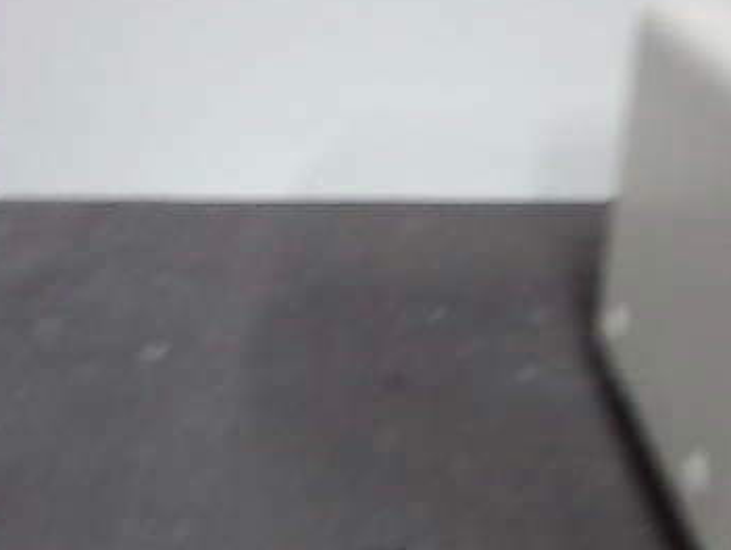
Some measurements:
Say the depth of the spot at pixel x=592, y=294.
Depth: 24.2 in.
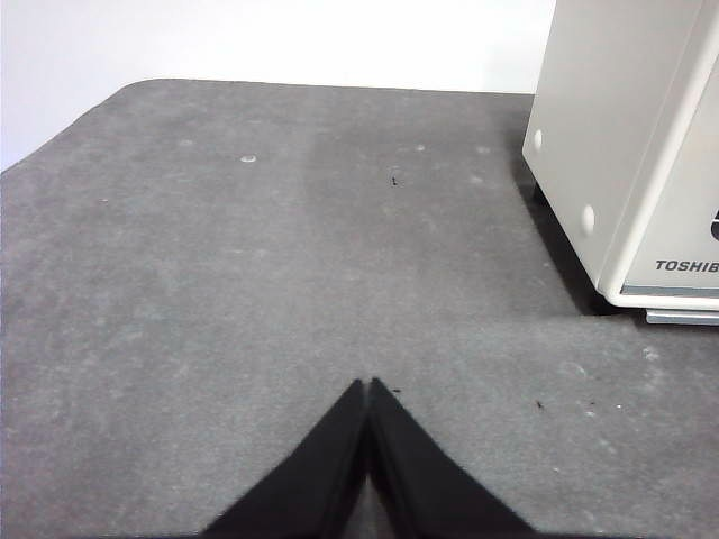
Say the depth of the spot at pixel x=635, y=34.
Depth: 10.3 in.
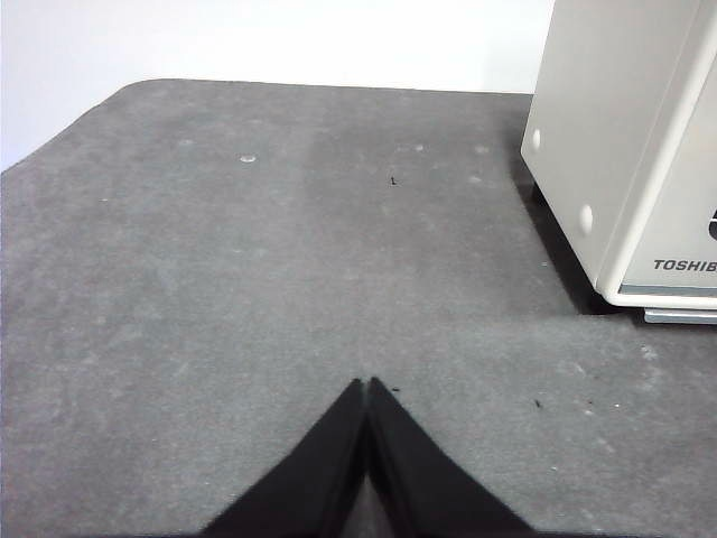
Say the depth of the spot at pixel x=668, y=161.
Depth: 9.5 in.
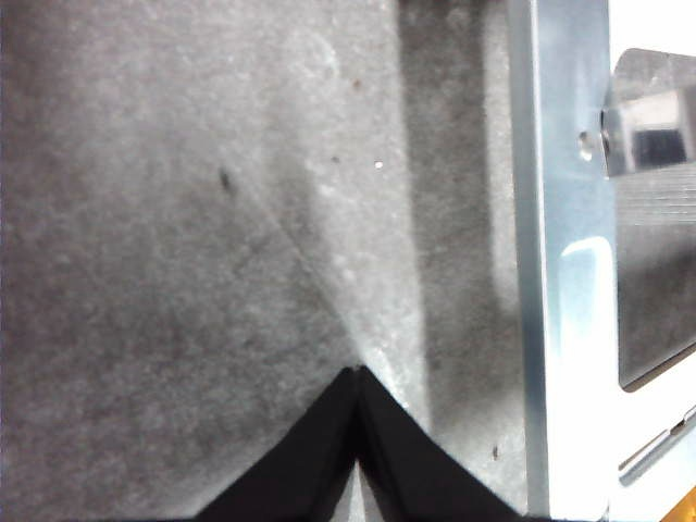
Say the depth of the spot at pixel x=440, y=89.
Depth: 5.4 in.
